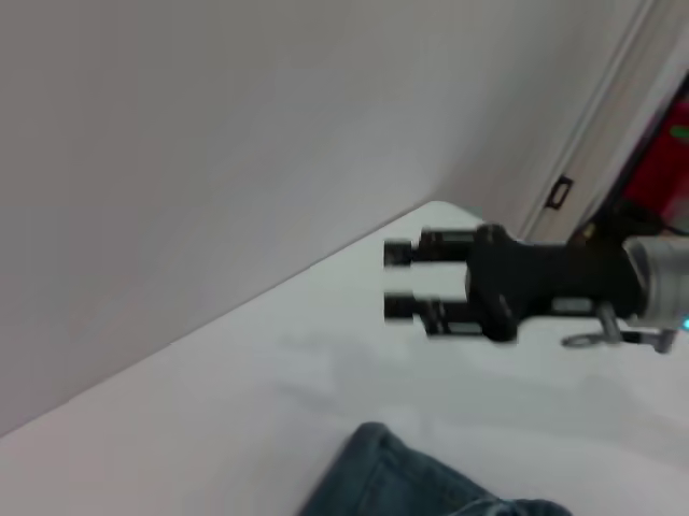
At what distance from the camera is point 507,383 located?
572 mm

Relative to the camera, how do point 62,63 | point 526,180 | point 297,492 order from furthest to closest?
1. point 526,180
2. point 297,492
3. point 62,63

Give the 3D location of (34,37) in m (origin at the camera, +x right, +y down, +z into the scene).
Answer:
(-0.127, -0.095, 0.279)

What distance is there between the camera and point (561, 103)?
111.7 centimetres

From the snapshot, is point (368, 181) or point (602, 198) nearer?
point (368, 181)

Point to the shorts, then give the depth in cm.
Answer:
(409, 477), 45.2 cm

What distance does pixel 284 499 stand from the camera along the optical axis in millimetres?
416

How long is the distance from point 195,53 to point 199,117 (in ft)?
0.14

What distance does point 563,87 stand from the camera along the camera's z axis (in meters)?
1.06

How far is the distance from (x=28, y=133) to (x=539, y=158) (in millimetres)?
1054

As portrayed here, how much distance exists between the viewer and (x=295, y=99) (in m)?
0.46

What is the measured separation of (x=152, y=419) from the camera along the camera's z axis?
0.44 metres

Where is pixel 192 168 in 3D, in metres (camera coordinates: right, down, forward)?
(-0.090, -0.058, 0.408)

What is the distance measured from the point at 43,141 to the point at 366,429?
29.1 cm

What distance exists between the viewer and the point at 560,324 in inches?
26.34

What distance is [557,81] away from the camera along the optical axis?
1.01 m

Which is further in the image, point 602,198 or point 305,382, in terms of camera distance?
point 602,198

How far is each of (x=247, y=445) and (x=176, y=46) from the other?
25.9 cm
